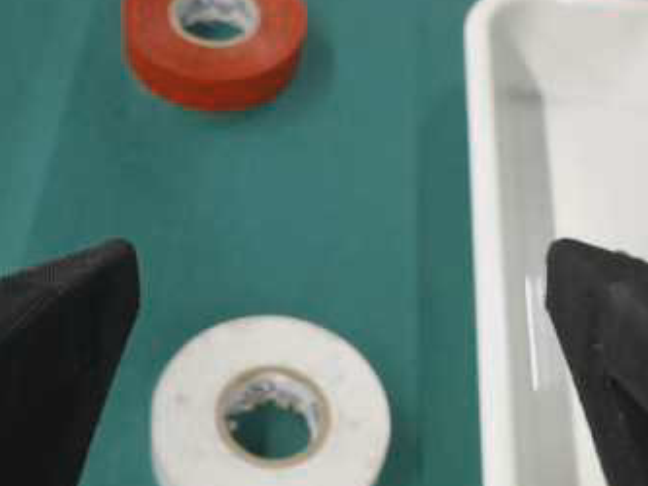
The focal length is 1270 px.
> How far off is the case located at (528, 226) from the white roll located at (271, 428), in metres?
Approximately 0.133 m
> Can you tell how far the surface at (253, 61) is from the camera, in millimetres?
Approximately 494 mm
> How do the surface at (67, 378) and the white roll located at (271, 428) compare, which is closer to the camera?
The surface at (67, 378)
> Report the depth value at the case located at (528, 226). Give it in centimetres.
Approximately 48.3 cm
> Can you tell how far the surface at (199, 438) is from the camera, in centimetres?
Approximately 40.0 cm
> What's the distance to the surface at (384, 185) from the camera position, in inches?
Approximately 19.3 in
